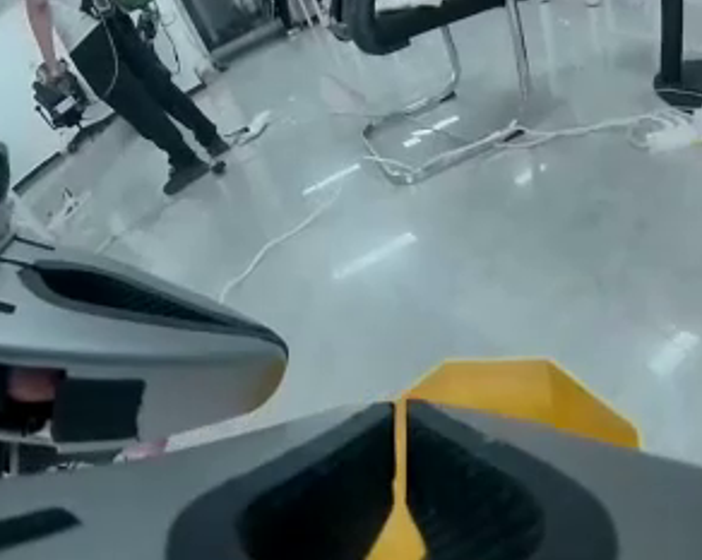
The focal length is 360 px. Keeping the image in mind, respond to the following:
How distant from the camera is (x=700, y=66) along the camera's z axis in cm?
82.5

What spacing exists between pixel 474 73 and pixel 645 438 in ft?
5.147

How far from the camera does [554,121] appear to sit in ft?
3.153

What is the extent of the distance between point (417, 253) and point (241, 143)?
4.938ft

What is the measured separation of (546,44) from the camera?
4.599 ft

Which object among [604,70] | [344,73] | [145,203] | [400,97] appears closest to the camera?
[604,70]

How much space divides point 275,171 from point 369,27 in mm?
828

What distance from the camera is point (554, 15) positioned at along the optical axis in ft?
5.523

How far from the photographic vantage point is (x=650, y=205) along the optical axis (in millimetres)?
629

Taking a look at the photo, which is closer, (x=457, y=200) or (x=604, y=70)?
(x=457, y=200)

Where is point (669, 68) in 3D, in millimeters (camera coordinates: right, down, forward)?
(1062, -689, 806)

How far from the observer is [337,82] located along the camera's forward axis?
6.830 feet

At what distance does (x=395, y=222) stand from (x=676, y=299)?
0.671 meters

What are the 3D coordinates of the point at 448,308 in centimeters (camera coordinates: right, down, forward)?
(19.1, 6.0, 70.1)

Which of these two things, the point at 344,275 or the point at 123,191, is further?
the point at 123,191

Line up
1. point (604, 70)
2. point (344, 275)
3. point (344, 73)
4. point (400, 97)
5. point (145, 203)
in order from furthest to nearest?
point (344, 73), point (145, 203), point (400, 97), point (604, 70), point (344, 275)

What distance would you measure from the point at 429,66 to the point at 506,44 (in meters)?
0.442

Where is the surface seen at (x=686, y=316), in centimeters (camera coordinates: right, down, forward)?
(56.3, 8.1, 46.8)

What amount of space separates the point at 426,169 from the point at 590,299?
632 mm

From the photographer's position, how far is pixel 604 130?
83.7cm

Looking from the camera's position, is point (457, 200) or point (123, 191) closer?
point (457, 200)

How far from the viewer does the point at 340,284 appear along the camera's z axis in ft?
2.856

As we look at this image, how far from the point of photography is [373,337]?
73.3cm
